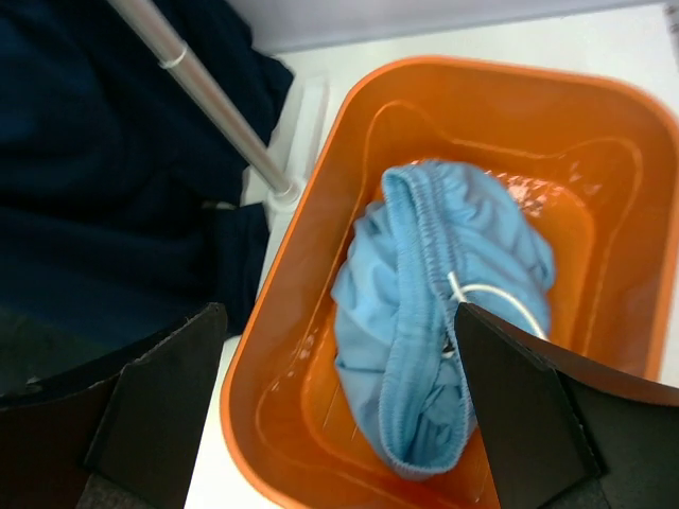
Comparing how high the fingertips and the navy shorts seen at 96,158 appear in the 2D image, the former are lower.
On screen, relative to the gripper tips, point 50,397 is lower.
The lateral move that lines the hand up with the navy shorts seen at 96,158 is 18.6 centimetres left.
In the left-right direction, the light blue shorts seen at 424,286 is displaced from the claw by 7.7 centimetres right.
